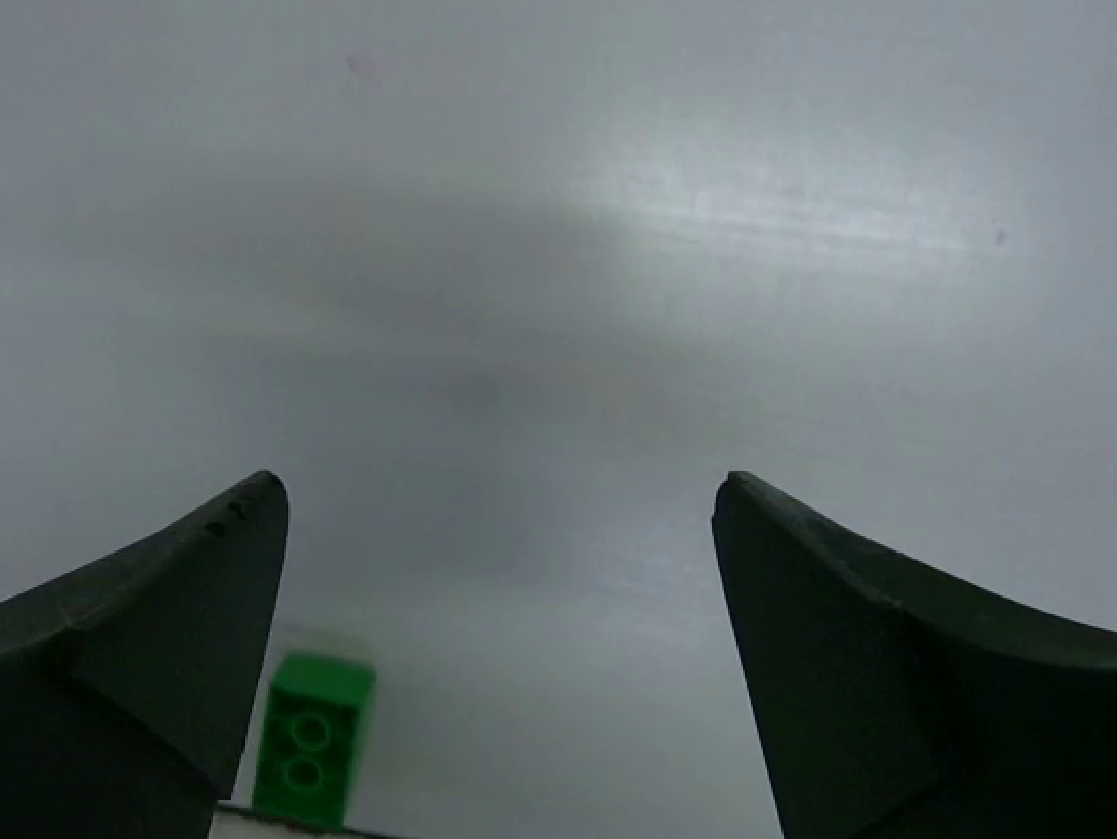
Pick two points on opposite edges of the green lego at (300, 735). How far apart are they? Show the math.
True size ~ 3.2 cm
Opposite edges: (263, 727), (357, 749)
Size in the image = sqrt((357 - 263)**2 + (749 - 727)**2) = 97 px
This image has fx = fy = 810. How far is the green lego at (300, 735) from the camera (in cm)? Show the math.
Depth = focal length * true size / size in the image = 810 * 3.2 / 97 = 26.7 cm
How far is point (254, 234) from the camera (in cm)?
25.4
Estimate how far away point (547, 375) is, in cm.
25.3
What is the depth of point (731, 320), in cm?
24.5
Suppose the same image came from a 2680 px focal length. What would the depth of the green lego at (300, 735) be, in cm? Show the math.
Depth = focal length * true size / size in the image = 2680 * 3.2 / 97 = 88.4 cm
